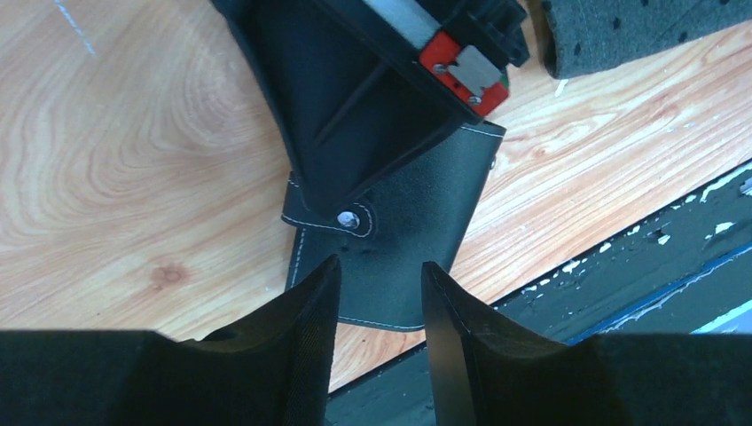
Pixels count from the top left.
Say how far the tool tip is from the dotted grey cloth near 609,31. Use cm. Reply in plain English.
Answer: About 13.0 cm from the dotted grey cloth near 609,31.
